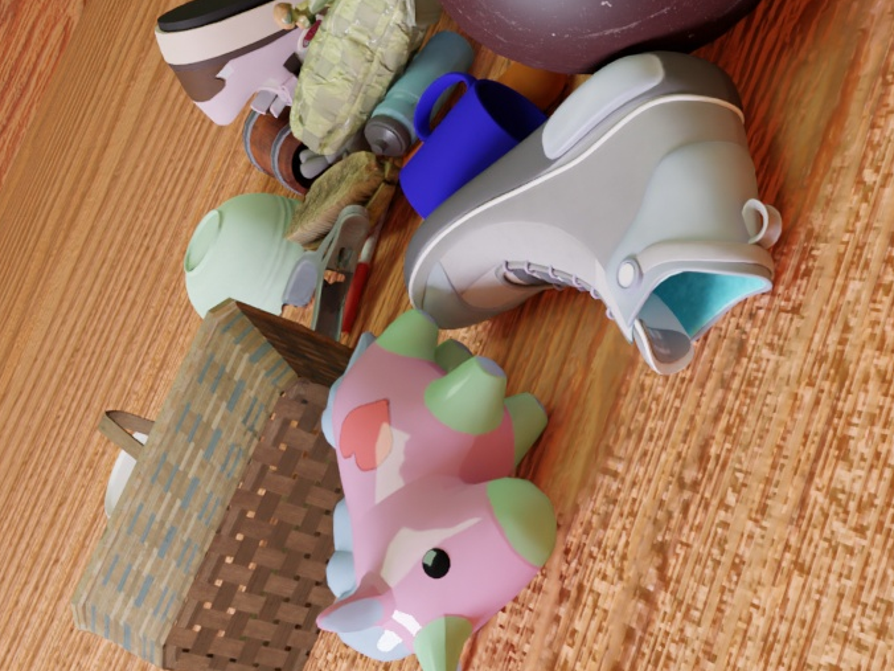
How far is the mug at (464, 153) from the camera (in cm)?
82.3
